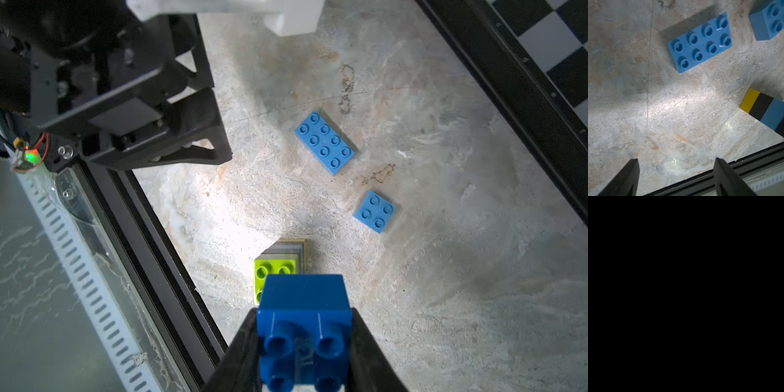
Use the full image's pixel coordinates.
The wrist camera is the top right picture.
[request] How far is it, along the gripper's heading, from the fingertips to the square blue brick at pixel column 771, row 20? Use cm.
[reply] 7.8
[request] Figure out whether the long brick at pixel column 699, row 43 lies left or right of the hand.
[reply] right
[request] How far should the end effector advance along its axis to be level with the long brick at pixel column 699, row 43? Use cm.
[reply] 6.2
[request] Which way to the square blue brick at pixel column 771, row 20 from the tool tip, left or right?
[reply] right
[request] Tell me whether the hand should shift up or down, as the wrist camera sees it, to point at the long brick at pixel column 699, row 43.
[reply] up
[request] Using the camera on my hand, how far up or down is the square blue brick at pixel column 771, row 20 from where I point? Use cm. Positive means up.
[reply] 10.6
